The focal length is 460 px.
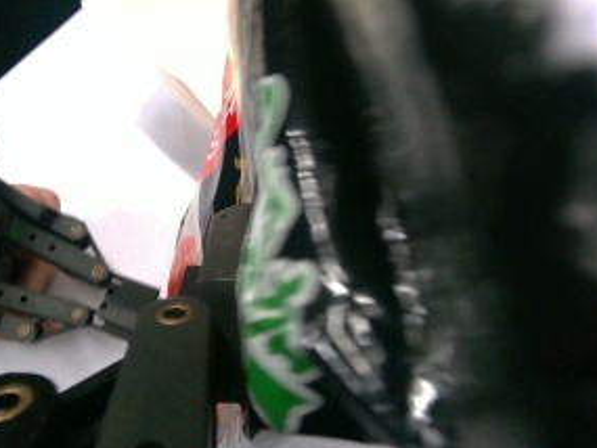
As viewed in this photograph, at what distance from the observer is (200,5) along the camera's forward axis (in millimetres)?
307

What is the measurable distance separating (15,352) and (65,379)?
0.050 meters

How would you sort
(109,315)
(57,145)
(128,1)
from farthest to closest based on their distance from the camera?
(57,145)
(128,1)
(109,315)

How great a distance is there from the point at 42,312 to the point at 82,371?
0.197 ft

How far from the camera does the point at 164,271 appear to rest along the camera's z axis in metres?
0.258

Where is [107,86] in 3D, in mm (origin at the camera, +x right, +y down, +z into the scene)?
(-160, -115, 367)

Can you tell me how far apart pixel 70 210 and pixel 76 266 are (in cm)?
11.9

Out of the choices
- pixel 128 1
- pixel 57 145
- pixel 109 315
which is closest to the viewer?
pixel 109 315

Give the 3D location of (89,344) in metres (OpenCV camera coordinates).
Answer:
(-0.119, 0.069, 0.252)

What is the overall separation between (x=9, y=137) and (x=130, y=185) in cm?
17.3

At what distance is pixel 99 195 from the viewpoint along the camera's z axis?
30.7 cm

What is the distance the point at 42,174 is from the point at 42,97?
10.1cm

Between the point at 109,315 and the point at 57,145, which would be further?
the point at 57,145

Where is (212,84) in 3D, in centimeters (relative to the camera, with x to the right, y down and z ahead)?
(-6.1, -9.9, 31.6)

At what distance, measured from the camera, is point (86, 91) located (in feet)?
1.232

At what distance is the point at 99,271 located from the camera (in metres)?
0.209

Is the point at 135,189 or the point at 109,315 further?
the point at 135,189

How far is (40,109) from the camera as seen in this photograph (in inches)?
15.24

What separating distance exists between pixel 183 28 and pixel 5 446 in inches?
11.97

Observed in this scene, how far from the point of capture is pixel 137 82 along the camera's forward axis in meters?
0.356

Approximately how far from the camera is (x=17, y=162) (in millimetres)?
360

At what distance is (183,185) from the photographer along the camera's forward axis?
286mm
